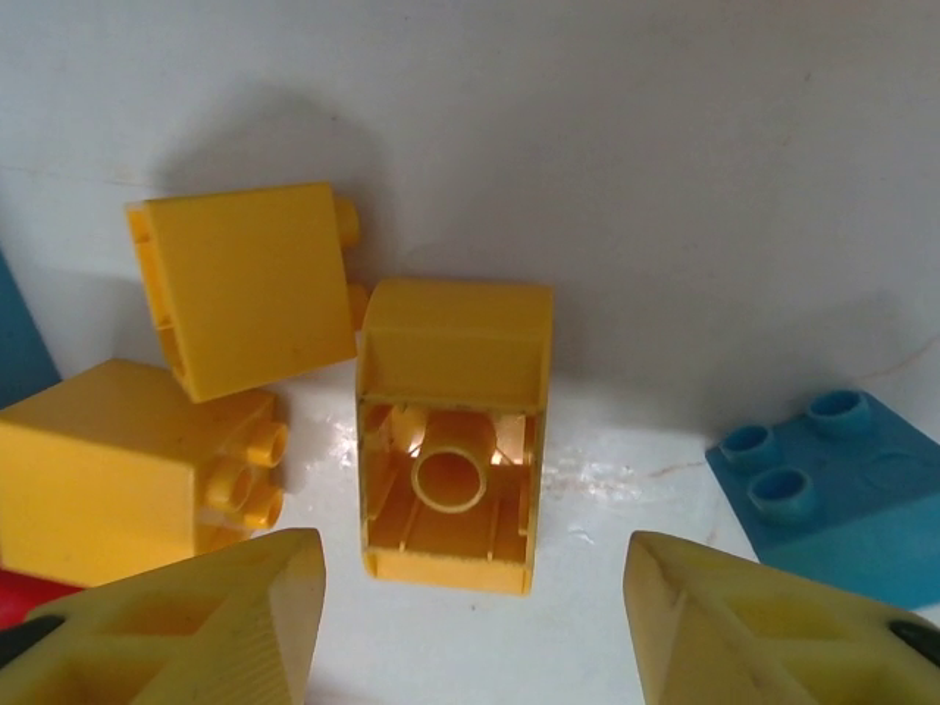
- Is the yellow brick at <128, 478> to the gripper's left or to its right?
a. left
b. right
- a.
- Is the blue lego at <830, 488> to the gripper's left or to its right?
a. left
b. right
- b.
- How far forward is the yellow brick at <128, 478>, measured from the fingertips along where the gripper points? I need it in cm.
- 0.8cm
